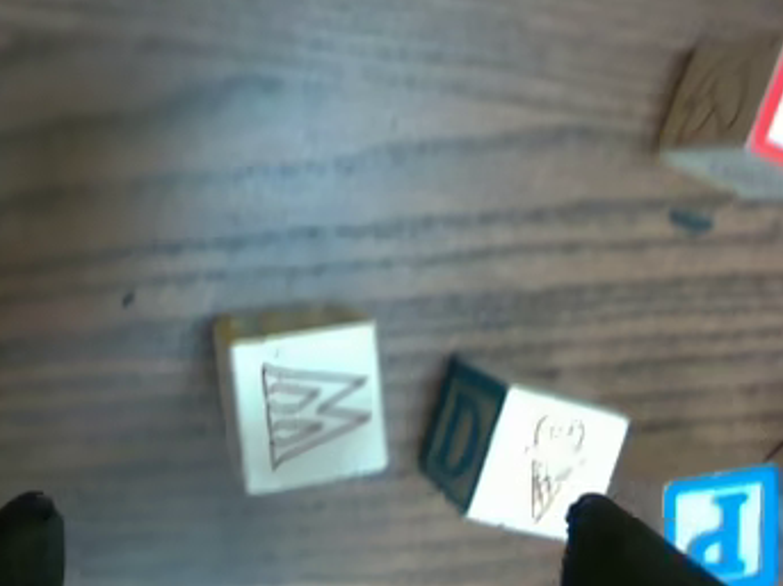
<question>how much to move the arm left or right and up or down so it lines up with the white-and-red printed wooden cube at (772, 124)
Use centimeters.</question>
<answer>right by 10 cm and up by 3 cm</answer>
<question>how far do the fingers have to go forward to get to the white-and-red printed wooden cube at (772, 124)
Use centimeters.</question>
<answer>8 cm</answer>
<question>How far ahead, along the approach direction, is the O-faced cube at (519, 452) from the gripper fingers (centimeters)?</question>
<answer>5 cm</answer>
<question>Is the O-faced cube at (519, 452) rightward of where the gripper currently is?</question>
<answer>yes</answer>
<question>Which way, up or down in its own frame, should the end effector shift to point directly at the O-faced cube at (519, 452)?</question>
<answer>down</answer>
